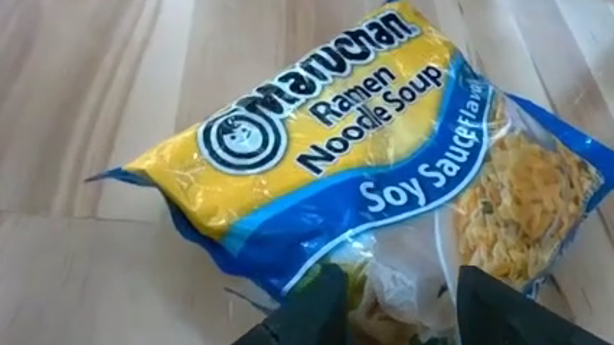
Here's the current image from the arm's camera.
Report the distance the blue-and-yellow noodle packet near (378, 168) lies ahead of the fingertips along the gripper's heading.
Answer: 2.6 cm forward.
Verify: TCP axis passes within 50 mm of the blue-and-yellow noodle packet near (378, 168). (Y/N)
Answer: Y
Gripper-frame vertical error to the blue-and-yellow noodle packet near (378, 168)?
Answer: 2.2 cm up.
